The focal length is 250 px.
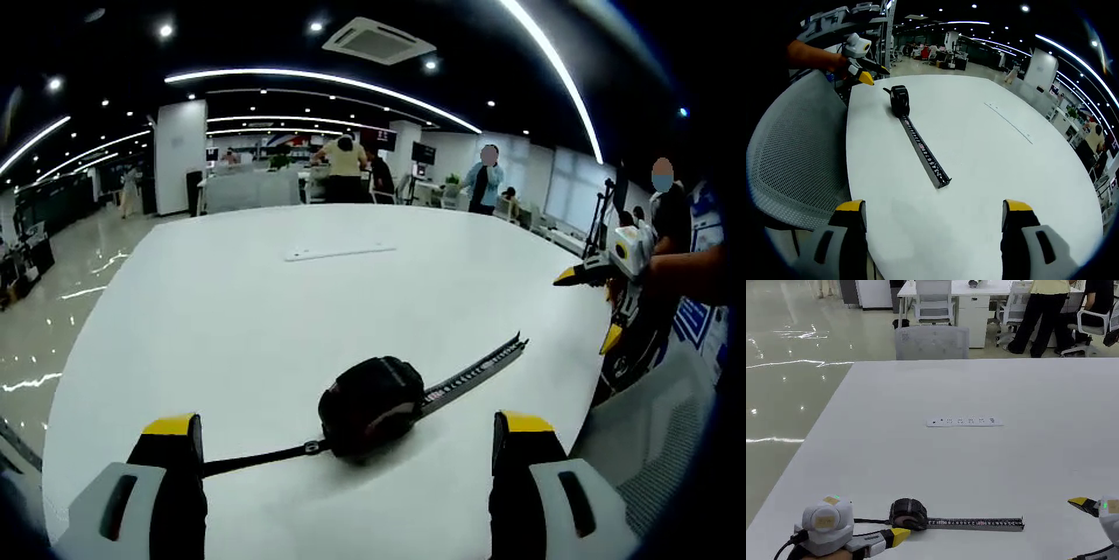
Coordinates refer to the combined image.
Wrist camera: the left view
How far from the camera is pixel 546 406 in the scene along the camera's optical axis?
0.226 metres

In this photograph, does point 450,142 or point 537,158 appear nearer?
point 537,158

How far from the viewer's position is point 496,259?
26.81 inches

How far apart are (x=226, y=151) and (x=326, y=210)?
20.610 feet

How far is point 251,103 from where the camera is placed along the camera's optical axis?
4480mm

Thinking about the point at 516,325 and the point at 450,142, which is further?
the point at 450,142

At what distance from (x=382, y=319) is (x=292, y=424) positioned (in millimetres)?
206

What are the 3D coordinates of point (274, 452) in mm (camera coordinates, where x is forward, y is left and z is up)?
(176, 75, -136)

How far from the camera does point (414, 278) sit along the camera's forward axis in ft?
1.617

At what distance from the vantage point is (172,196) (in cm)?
376.5

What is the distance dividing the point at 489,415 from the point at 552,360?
190mm

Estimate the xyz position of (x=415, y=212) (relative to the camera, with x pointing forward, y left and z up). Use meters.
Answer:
(1.141, -0.269, 0.413)

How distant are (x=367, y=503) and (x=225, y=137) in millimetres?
7452

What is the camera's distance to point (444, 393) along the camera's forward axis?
0.816ft

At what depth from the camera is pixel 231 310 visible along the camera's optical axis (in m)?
0.338

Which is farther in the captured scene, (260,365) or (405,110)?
(405,110)

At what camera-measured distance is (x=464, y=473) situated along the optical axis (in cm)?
16.8
